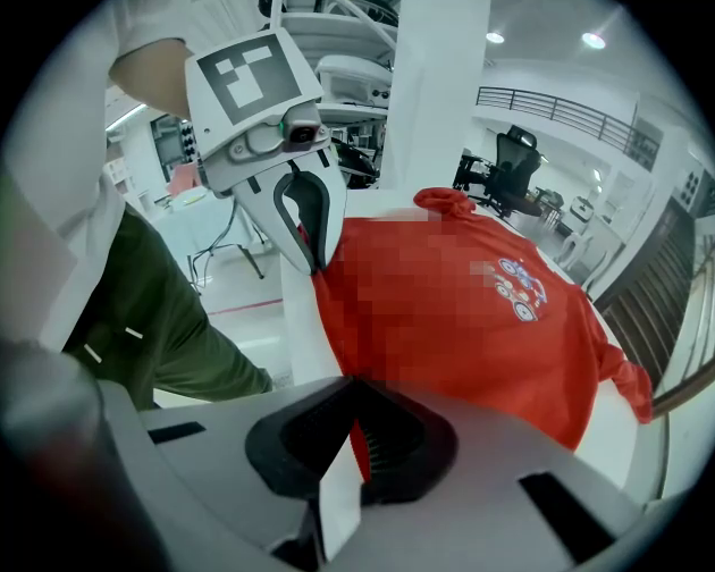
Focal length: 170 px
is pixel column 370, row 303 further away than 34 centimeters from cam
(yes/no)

no

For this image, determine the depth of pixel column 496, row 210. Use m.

1.779 meters

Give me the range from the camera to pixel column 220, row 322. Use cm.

93.3 centimeters

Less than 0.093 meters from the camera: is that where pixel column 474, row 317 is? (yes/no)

no

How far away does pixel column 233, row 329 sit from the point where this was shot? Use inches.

36.0 inches

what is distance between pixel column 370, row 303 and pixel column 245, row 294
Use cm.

122.9 centimeters

